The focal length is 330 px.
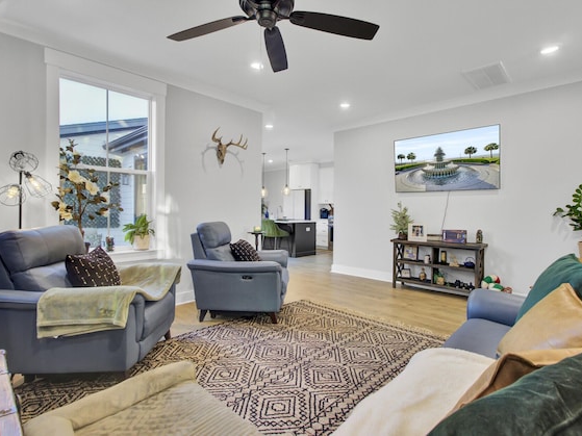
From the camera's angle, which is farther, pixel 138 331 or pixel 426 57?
pixel 426 57

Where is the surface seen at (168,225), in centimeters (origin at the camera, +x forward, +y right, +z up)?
(382, -141, -8)

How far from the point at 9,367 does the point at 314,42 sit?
10.5 feet

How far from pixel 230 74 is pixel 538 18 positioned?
9.39 feet

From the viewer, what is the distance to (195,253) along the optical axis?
333 cm

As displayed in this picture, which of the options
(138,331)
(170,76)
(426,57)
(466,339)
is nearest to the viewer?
(466,339)

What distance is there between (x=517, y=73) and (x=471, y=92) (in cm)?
60

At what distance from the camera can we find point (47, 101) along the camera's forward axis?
2.99m

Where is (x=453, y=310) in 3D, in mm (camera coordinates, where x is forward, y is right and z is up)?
(3568, 1829, -1041)

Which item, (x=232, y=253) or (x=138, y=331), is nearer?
(x=138, y=331)

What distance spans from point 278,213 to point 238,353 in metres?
8.36

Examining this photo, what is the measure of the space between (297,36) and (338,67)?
0.73 m

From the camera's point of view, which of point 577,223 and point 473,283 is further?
point 473,283

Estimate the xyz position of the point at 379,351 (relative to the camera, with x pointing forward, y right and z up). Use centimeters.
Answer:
(250, 69, -104)

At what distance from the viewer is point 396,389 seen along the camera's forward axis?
1.09 m

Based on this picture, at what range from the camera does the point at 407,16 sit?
2.47 meters

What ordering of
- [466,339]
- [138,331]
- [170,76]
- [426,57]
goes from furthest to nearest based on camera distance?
[170,76], [426,57], [138,331], [466,339]

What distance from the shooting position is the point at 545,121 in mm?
3587

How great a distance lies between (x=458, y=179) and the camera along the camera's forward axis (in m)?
4.26

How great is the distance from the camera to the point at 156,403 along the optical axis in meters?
1.07

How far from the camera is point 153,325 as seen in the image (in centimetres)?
228

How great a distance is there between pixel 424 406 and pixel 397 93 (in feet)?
12.8

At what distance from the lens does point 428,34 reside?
8.93 ft
